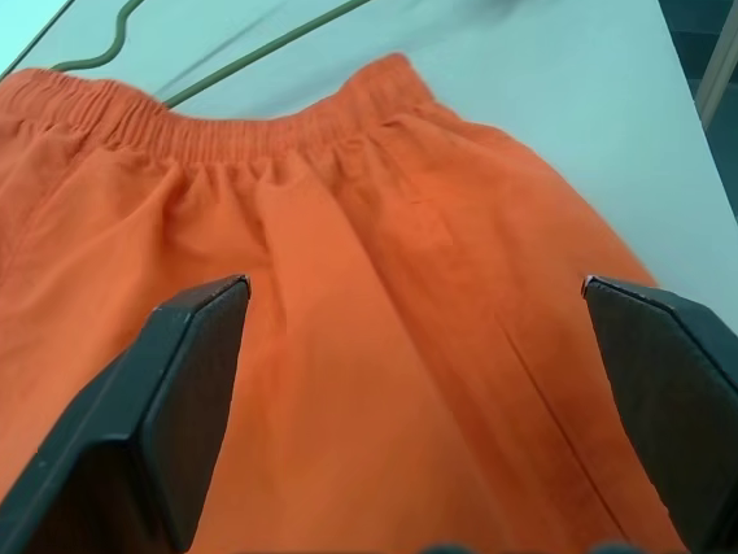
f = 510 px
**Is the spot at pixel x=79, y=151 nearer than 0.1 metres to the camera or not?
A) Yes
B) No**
B

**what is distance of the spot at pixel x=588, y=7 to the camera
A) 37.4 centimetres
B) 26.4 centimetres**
B

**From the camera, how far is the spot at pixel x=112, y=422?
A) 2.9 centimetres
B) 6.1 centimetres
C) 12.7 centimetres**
B

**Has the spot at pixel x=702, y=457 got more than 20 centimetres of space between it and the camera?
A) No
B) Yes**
A

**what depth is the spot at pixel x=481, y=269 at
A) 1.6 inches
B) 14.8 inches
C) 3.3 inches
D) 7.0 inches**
D

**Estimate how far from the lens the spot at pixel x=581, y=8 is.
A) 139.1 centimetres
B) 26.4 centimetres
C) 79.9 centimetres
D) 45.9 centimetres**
B

